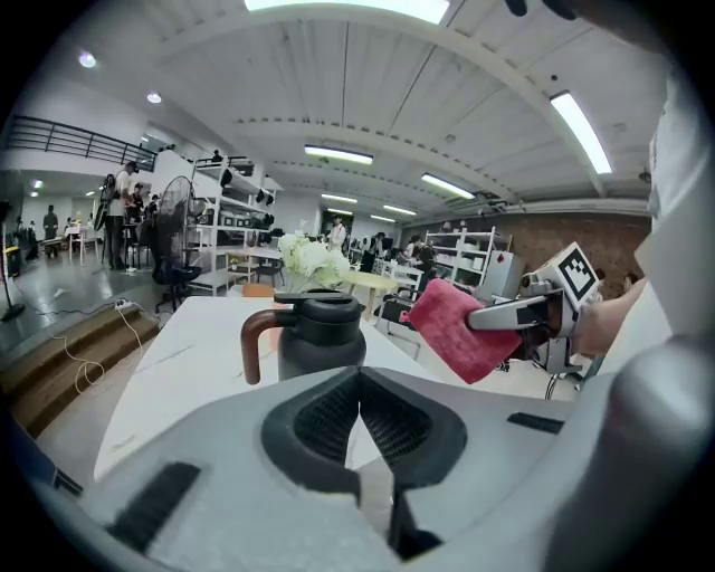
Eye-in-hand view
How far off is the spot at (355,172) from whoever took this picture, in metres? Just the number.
4.000
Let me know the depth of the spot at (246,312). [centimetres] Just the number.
54.9
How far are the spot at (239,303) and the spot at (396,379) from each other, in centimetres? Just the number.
71.3
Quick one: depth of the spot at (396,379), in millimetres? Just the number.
87
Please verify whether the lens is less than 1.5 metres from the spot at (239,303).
Yep.
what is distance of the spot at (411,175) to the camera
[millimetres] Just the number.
3555
